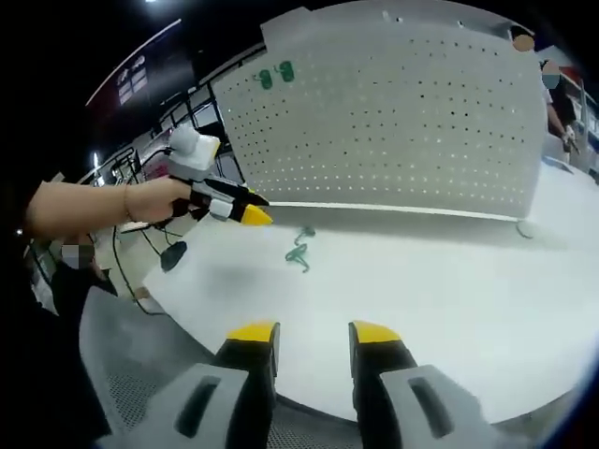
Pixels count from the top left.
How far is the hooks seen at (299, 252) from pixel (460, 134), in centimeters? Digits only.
35.9
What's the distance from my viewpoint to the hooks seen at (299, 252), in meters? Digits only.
0.353
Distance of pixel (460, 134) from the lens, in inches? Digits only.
9.2
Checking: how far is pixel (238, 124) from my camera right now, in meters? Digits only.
0.406
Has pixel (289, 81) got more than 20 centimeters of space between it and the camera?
yes
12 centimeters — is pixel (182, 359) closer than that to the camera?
no
